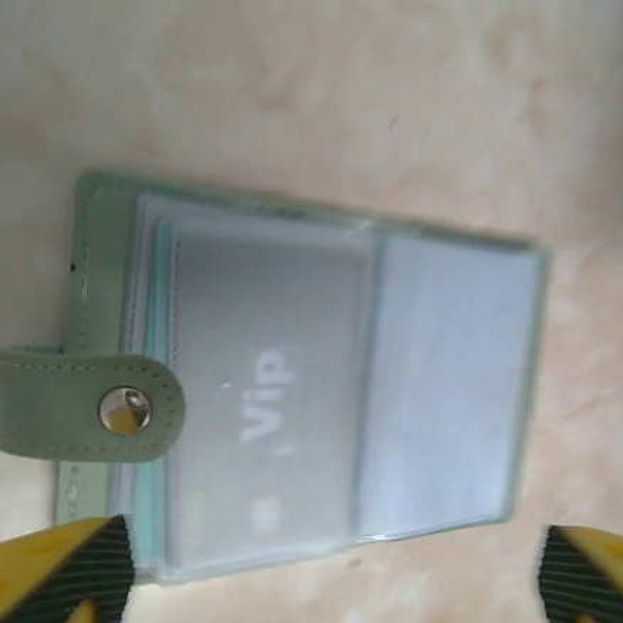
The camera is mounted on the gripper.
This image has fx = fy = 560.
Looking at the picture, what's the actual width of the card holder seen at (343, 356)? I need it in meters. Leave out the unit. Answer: 0.107
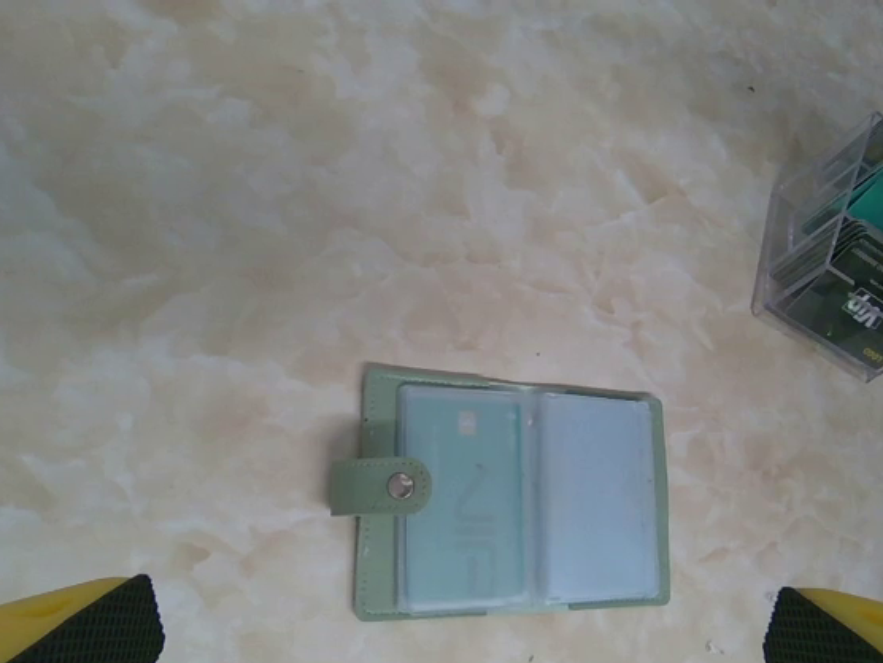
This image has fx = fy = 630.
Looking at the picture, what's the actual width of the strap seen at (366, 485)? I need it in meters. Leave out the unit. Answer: 0.021
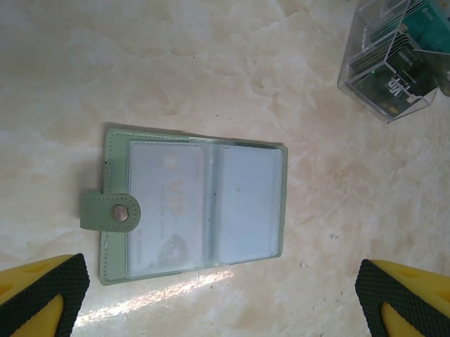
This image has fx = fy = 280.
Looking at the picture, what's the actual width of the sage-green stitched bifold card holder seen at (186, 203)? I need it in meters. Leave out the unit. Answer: 0.104
